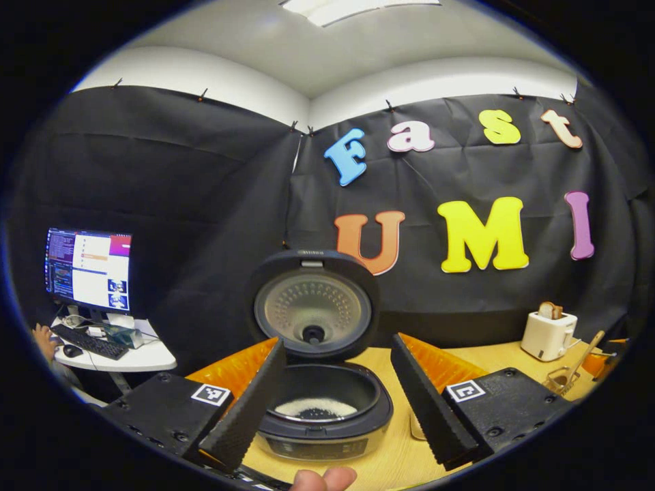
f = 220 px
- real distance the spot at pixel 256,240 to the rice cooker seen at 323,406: 78.7 cm
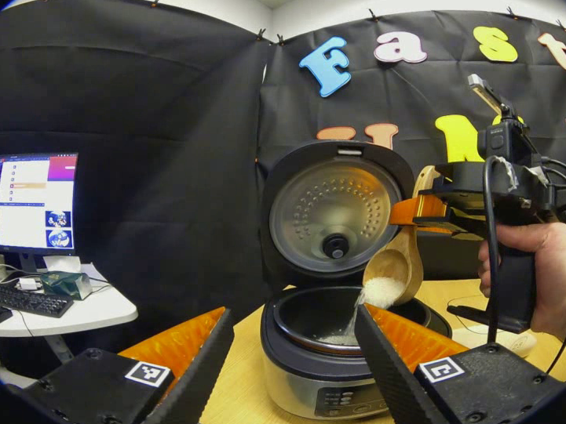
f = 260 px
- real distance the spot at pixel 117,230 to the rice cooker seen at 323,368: 73.2 cm
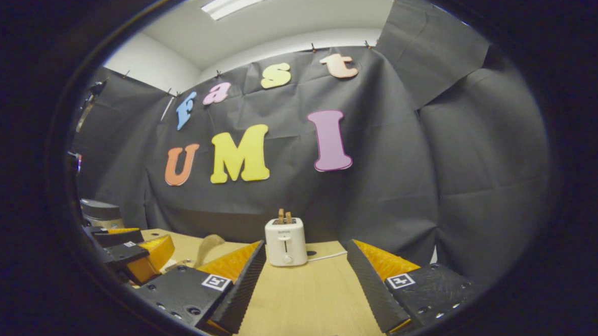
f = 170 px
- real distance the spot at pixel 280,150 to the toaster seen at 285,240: 44.2 cm
